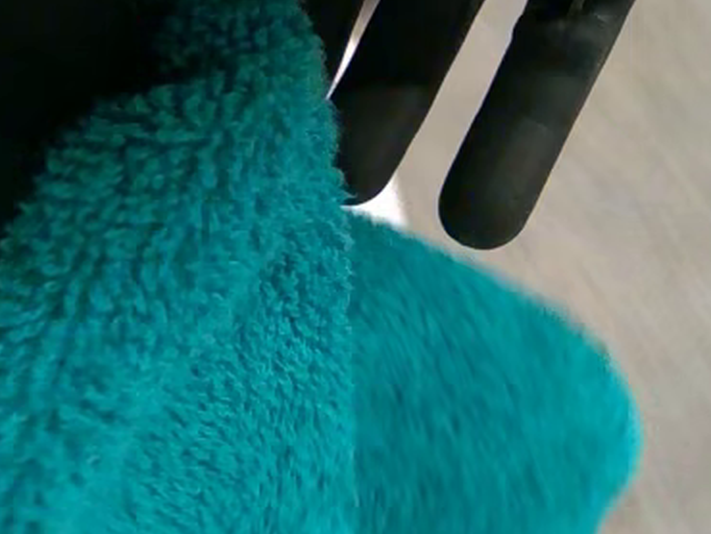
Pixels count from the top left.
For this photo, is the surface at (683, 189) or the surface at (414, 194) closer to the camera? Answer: When the surface at (683, 189) and the surface at (414, 194) are compared by distance to the camera, the closer is the surface at (683, 189).
